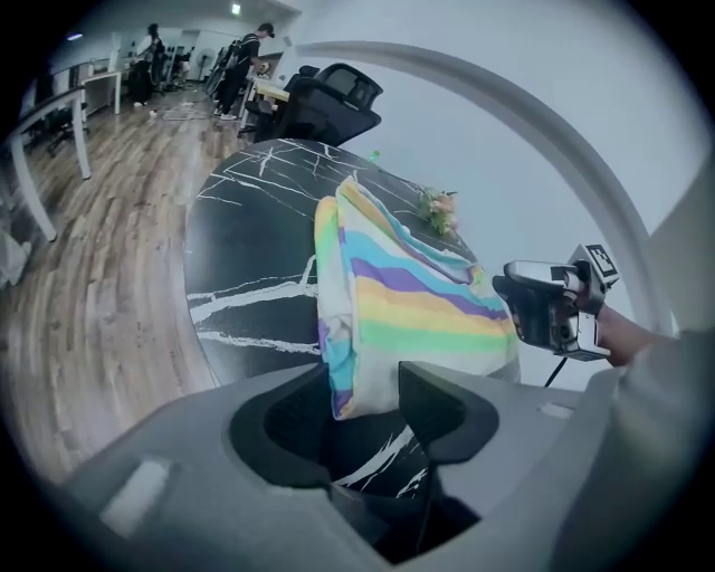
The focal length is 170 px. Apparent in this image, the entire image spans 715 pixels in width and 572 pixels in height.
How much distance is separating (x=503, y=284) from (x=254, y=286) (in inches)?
11.63

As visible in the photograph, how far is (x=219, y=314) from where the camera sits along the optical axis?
0.09 meters

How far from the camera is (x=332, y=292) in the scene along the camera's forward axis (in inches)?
5.42

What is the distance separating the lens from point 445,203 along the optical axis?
427 mm

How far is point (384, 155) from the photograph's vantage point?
3.467 feet

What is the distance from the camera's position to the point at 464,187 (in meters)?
0.78

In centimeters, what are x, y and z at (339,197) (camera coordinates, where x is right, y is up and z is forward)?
(-2.6, 9.9, 18.7)

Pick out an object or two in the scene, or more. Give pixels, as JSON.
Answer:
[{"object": "black office chair", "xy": [335, 95]}]

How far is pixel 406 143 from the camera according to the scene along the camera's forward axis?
3.048ft

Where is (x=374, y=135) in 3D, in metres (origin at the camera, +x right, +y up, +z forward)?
(0.107, 1.119, 1.060)

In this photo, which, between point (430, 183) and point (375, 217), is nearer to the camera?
point (375, 217)

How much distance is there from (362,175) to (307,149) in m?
0.14

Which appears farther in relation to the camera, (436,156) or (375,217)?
(436,156)

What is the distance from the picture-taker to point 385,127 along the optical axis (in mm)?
981

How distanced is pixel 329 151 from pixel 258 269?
1.350 feet

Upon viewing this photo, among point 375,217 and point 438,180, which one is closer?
point 375,217

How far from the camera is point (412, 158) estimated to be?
3.054 feet

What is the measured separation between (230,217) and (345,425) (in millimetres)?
198
